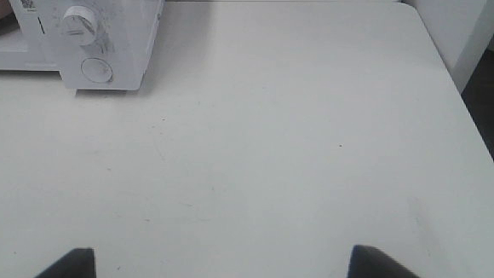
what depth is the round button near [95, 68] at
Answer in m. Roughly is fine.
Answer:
That's 0.50 metres.
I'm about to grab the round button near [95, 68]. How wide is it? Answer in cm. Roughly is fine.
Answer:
4 centimetres wide.
